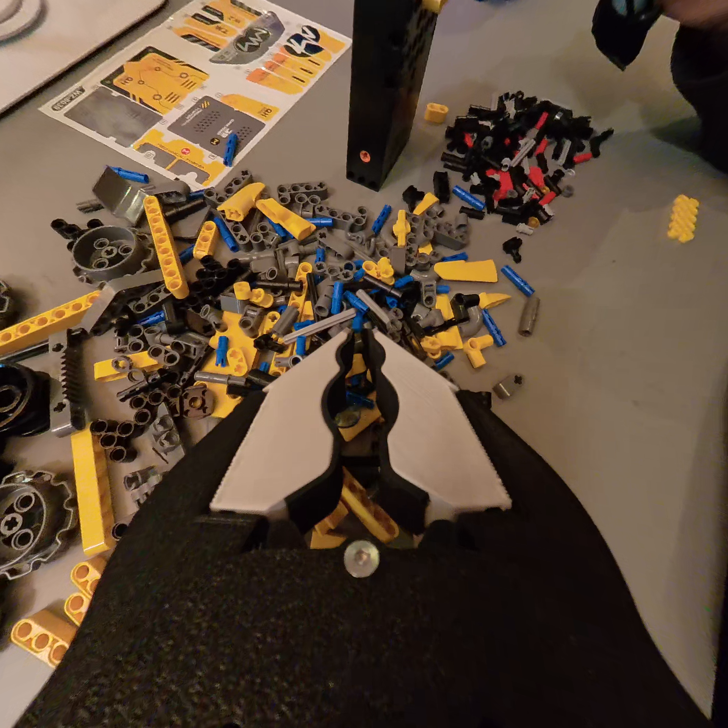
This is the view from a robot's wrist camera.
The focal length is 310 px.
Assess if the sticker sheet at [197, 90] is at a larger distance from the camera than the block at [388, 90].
yes
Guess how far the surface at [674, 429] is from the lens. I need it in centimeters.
16.9
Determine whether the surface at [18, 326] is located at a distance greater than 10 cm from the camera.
yes
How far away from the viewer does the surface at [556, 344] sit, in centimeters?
17.9
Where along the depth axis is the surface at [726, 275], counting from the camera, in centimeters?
20.5
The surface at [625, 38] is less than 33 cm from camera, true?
yes
